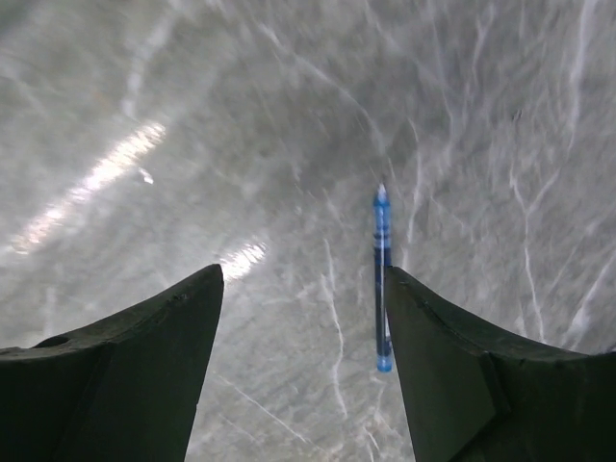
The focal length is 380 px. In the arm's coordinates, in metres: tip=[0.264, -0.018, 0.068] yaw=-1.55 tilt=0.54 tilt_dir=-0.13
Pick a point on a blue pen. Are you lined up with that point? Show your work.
Blue pen: at (381, 206)
Going straight down, the gripper lands at: (296, 225)
Gap right in the picture ~ 0.046 m
Gap up in the picture ~ 0.010 m
Picture right, in the arm's axes = (cos(yaw), sin(yaw)) = (cos(-1.55), sin(-1.55)) = (0.021, -1.000)
Picture up, in the arm's axes = (-sin(yaw), cos(yaw)) = (1.000, 0.021)
Move = gap right * picture right + gap up * picture up = 0.046 * (0.021, -1.000) + 0.010 * (1.000, 0.021) = (0.011, -0.046) m
New position = tip + move = (0.264, -0.018) + (0.011, -0.046) = (0.275, -0.064) m
Distance to move = sqrt(0.011**2 + (-0.046)**2) = 0.047 m
Lined up (within 0.02 m)? 0.047 >= 0.02, so no
